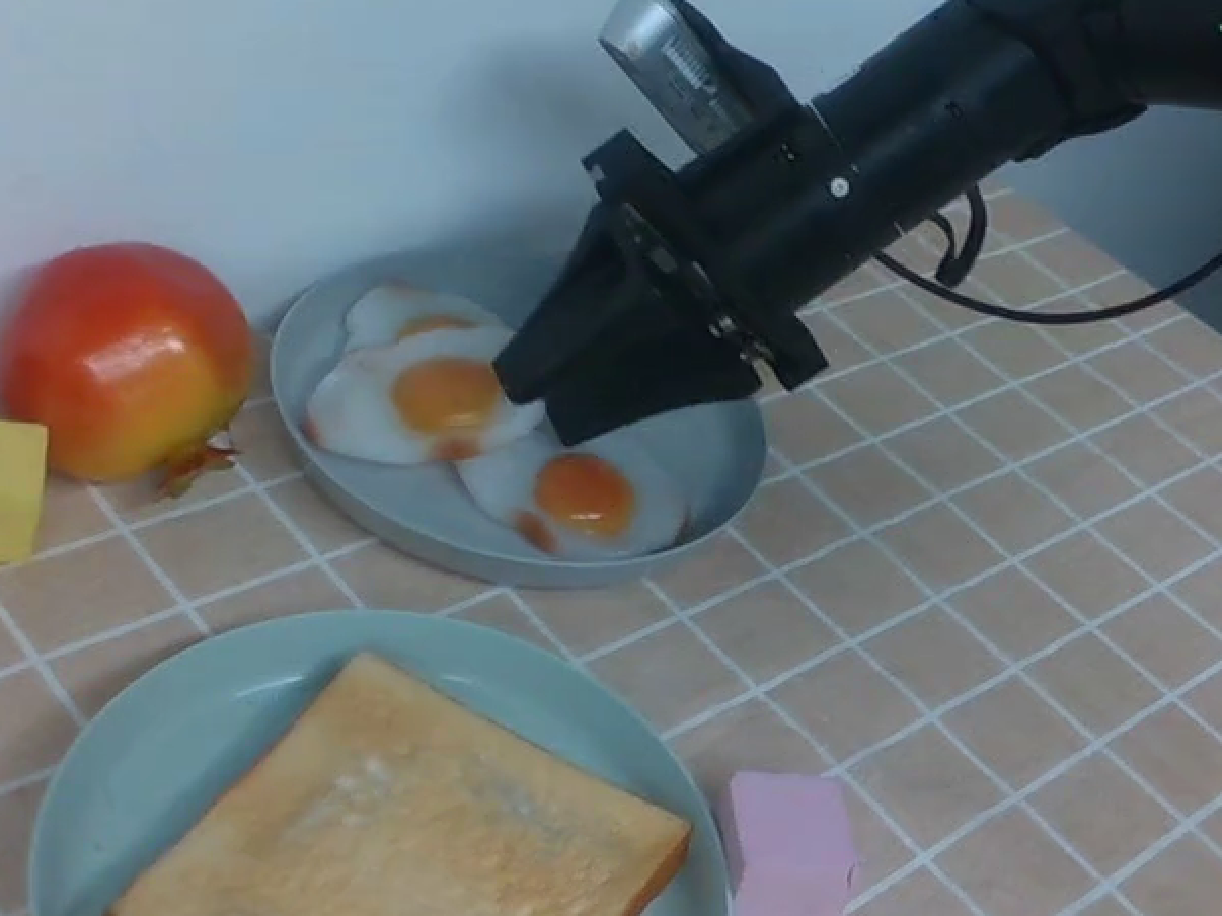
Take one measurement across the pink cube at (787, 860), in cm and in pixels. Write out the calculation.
Actual size ≈ 3.7 cm
Endpoints: (728, 860), (858, 860)
Size in pixels = 858 - 728 = 130 px
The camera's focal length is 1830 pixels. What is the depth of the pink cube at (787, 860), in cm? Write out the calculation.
Distance from the camera = focal length · actual size / size in pixels = 1830 · 3.7 / 130 = 52.1 cm
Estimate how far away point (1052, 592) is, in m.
0.696
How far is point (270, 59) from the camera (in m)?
0.627
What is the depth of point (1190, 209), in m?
1.218
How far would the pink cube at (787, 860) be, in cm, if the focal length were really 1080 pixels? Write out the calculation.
Distance from the camera = focal length · actual size / size in pixels = 1080 · 3.7 / 130 = 30.7 cm
